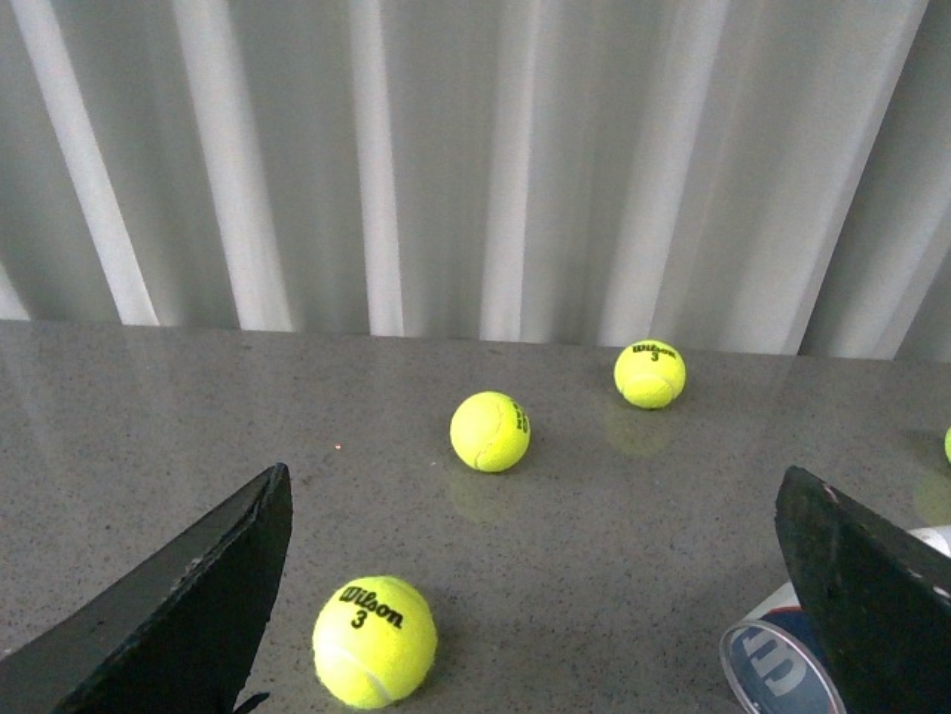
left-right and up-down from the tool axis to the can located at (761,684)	Right 6 in, down 10 in
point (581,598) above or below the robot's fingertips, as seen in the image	Below
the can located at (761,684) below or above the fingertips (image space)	Below
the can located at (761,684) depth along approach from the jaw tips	4 in
